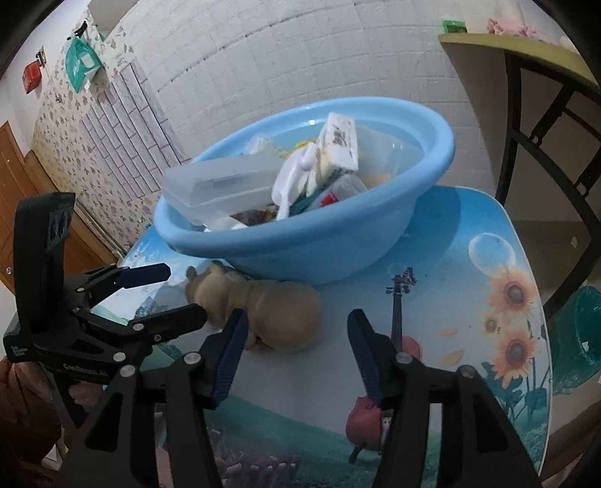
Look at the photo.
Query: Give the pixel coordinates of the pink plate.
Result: No pink plate in this image.
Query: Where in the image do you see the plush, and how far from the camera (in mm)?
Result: (x=263, y=308), 131 mm
